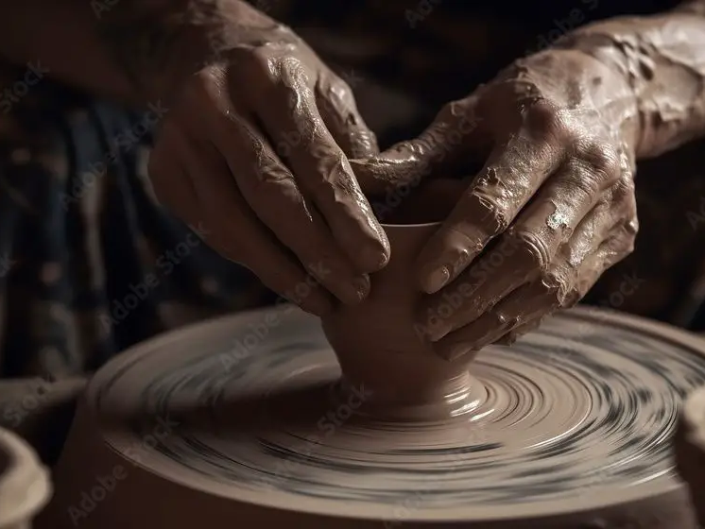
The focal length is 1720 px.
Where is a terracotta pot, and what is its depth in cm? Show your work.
Location: (392, 324)
Endpoints: (392, 413), (411, 196)
Apparent size = sqrt((411 - 392)^2 + (413 - 196)^2) = 218 px
True size: about 9.8 cm
Depth = focal length * true size / apparent size = 1720 * 9.8 / 218 = 77.3 cm
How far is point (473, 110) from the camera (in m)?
0.800
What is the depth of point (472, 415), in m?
0.783
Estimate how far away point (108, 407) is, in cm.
79.2
